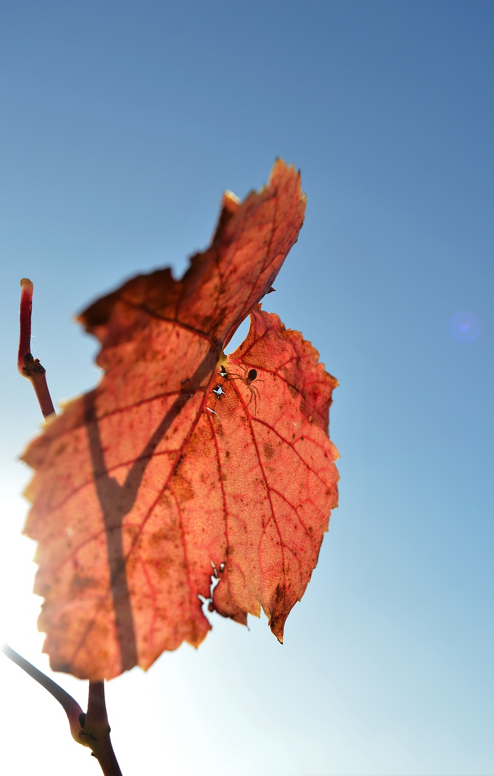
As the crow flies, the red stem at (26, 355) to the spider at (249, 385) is 5.3 cm.
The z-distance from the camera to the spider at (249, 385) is 17.4 cm.
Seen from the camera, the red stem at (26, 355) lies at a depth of 14.7 cm.
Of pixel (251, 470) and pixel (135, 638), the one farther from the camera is pixel (251, 470).
